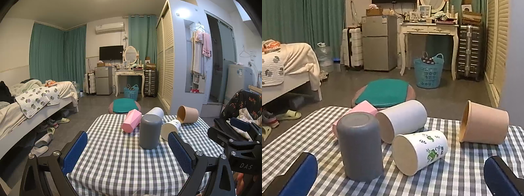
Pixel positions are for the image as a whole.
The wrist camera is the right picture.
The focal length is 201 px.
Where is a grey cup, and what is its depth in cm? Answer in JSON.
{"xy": [361, 147], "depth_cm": 28.3}
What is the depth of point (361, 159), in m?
0.291
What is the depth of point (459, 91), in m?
2.123
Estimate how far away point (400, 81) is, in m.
0.921
